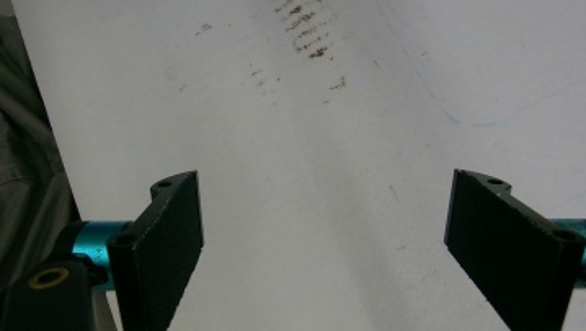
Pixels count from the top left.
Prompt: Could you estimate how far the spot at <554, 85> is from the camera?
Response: Close to 272 millimeters.

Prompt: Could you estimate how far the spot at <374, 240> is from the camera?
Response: Close to 262 millimeters.

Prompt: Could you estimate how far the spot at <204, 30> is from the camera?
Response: Close to 314 millimeters.

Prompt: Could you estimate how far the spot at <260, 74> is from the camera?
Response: Close to 299 millimeters.

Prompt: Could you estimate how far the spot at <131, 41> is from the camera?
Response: Close to 320 millimeters.

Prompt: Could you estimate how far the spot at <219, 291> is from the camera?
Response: Close to 267 millimeters.

